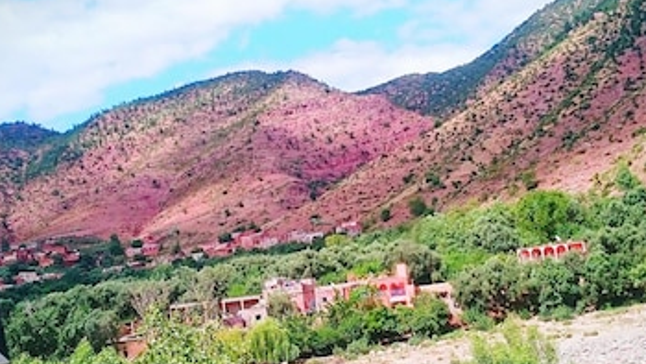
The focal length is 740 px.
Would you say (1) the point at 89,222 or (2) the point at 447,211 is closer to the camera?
(2) the point at 447,211

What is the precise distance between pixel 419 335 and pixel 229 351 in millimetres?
27567

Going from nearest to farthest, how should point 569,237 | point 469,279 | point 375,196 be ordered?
point 469,279, point 569,237, point 375,196

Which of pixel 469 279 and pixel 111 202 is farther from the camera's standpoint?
pixel 111 202

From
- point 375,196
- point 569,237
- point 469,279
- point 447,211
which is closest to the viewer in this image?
point 469,279

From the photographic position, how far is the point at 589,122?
59987 mm

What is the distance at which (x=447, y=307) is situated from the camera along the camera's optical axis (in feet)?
127

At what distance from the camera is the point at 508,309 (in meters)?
38.9

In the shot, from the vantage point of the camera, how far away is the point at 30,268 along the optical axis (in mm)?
55669

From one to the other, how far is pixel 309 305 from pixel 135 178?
39550mm

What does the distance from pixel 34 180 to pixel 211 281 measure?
113 feet

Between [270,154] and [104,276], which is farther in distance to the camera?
[270,154]

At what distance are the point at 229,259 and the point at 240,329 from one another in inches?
720

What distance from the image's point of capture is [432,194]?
64.8 m

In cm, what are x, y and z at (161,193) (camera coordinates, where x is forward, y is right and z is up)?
(7489, -1629, -113)

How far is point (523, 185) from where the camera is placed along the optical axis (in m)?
57.5

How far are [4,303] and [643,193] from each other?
132 ft

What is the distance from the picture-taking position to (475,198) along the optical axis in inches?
2369

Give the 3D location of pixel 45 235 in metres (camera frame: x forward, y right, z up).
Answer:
(65.38, -24.44, -4.73)

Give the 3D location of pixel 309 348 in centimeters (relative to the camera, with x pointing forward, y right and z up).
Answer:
(3783, -70, -853)

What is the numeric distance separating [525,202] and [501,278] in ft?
44.4

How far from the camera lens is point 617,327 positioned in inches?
1328

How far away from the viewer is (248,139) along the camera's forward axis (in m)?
79.2
